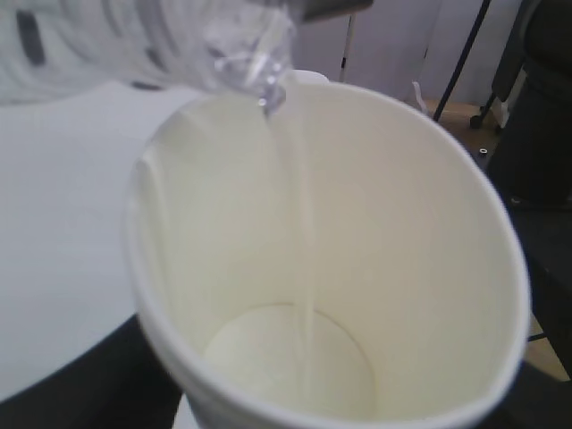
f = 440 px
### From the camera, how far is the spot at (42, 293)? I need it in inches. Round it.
Close to 11 in.

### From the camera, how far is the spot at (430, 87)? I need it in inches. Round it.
Close to 82 in.

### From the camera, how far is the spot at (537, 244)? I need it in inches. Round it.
Close to 13 in.

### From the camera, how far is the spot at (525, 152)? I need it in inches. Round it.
Close to 14 in.

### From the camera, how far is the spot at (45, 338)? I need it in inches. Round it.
Close to 10 in.

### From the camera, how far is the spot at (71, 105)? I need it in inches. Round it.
Close to 18 in.

